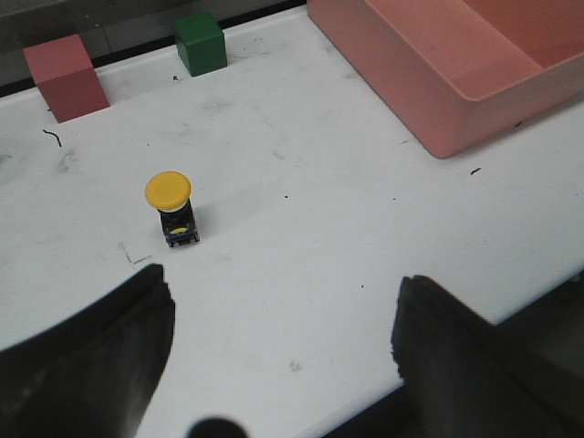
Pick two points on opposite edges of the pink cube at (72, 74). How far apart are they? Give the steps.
Real size: about 5.6 cm
Endpoints: (39, 88), (92, 66)
Size in the image = sqrt((92 - 39)^2 + (88 - 66)^2) = 57 px
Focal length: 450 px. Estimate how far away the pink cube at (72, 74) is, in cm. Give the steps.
Depth = focal length * real size / size in the image = 450 * 5.6 / 57 = 44.2 cm
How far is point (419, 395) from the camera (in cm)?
9.7
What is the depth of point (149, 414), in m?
0.344
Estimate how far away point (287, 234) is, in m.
0.435
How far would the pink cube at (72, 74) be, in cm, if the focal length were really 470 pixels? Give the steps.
Depth = focal length * real size / size in the image = 470 * 5.6 / 57 = 46.2 cm
